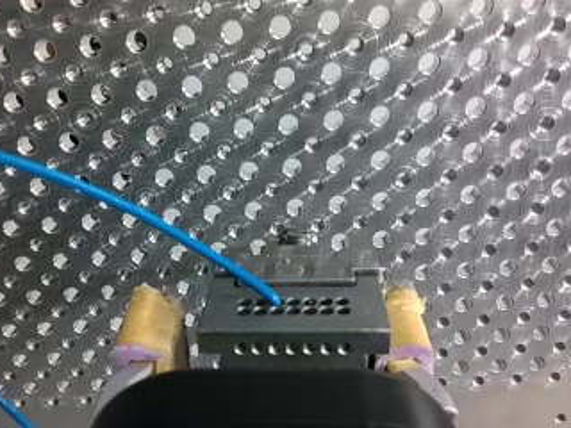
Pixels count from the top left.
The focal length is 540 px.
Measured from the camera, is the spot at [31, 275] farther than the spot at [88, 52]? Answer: yep
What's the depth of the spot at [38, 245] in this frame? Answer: 0.262 m, roughly.
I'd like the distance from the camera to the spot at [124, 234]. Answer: Roughly 0.258 m from the viewpoint.
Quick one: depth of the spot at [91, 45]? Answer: It's 0.225 m away.
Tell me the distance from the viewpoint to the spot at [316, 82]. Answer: Close to 0.228 m.
